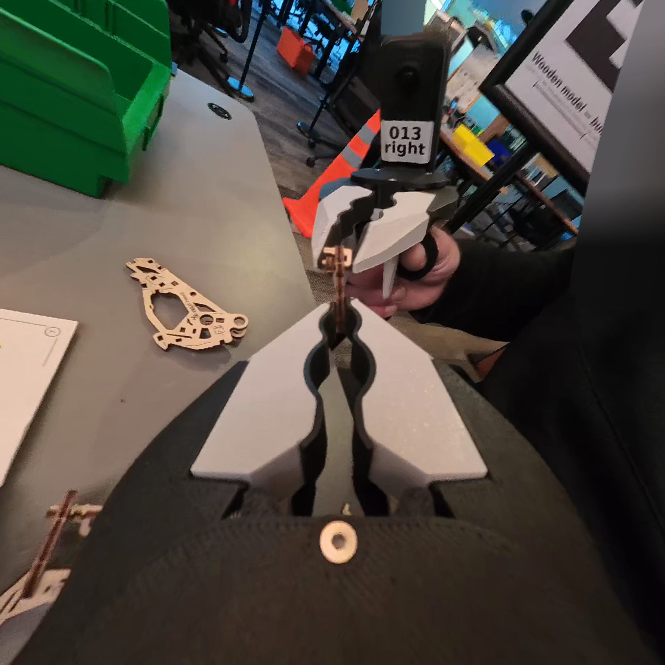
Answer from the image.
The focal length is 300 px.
5 inches: is the spot at pixel 390,363 farther than that from the camera? Answer in JSON. Answer: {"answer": false}
Is the distance from the camera to the spot at pixel 19,483 smaller than the distance from the camera to the spot at pixel 141,305? Answer in JSON. Answer: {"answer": true}
Can you tell me which is farther away, the spot at pixel 500,450 or the spot at pixel 30,341? Answer in JSON. Answer: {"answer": "spot at pixel 30,341"}
Does the spot at pixel 266,143 or the spot at pixel 83,342 sit farther from the camera? Answer in JSON. Answer: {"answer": "spot at pixel 266,143"}
How far is the spot at pixel 83,342 to the spot at pixel 141,305 in inches? Answer in JSON. Answer: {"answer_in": 1.7}
How much distance lies between the spot at pixel 30,341 and the spot at pixel 500,450, point to point in inches? Answer in JSON. Answer: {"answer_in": 8.8}
